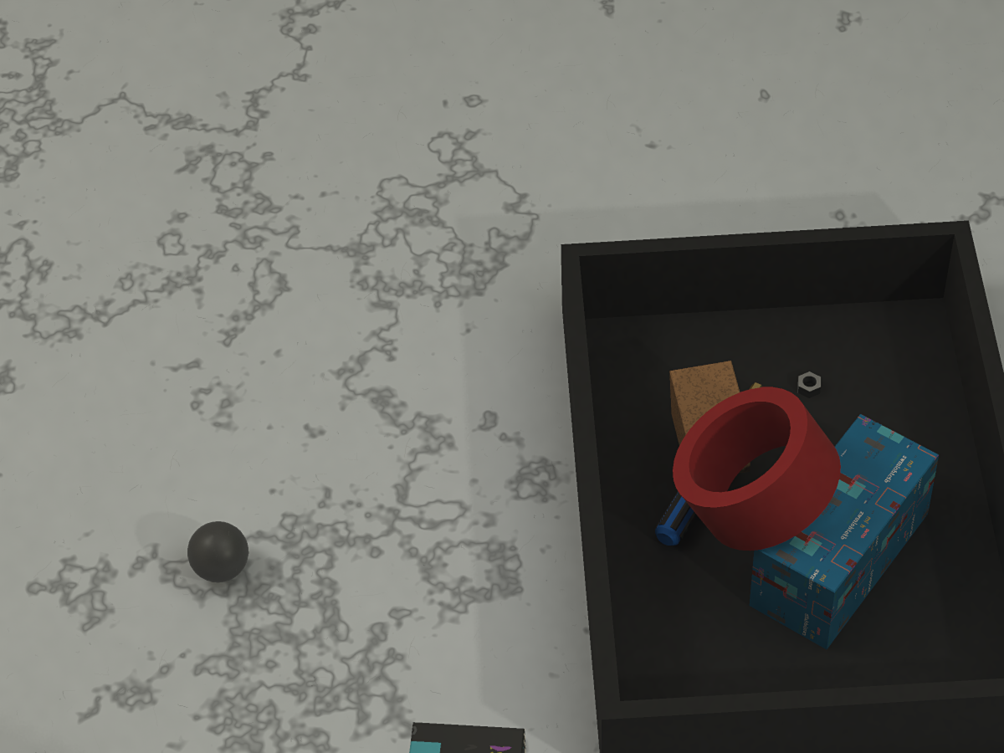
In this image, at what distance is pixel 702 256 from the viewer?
1.74m

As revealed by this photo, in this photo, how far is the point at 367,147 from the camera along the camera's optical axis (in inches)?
75.26

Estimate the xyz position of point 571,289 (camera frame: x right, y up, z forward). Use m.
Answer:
(0.050, 0.063, 1.713)

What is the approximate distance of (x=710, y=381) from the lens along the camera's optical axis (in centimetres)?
166.0

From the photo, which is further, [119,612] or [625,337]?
[625,337]

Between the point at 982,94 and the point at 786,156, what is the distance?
176mm

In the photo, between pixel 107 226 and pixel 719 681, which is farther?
pixel 107 226

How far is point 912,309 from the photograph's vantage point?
1.78m

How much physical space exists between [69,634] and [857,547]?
54.0 cm

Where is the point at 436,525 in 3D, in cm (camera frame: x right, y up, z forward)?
(-4.6, -10.5, 167.9)

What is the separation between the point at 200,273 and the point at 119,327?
7.8 cm

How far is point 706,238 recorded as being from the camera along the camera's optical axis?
5.706ft

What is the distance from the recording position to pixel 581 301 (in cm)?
170.5

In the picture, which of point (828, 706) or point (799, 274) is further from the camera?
point (799, 274)

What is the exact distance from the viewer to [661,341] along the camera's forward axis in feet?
5.82

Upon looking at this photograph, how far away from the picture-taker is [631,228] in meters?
1.85

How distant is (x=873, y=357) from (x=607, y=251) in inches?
8.39

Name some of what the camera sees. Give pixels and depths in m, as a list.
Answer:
- box (847, 535): 1.573 m
